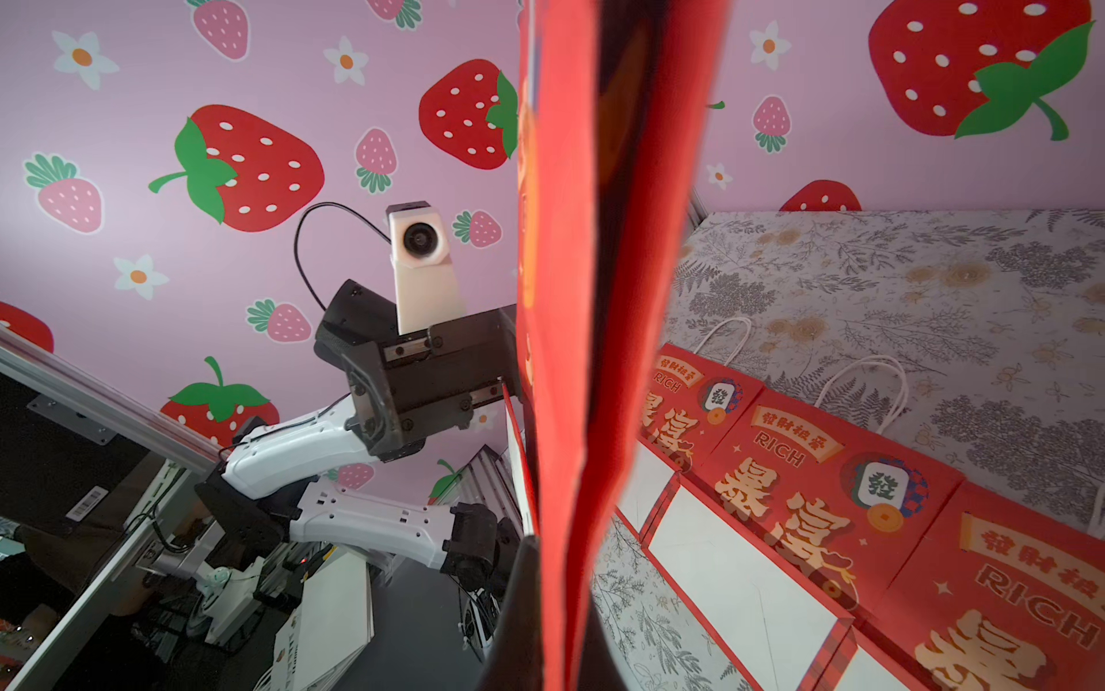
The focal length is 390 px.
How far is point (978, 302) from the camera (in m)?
0.446
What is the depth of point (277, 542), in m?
0.459
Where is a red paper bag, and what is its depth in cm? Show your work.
Location: (842, 497)
Edge pixels: (775, 548), (858, 428)
Size in pixels = √((858 − 775)² + (548 − 428)²) = 146 px
True size ≈ 15.7 cm
Distance = focal length × true size / size in pixels = 390 × 15.7 / 146 = 41.9 cm
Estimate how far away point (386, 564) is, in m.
0.828
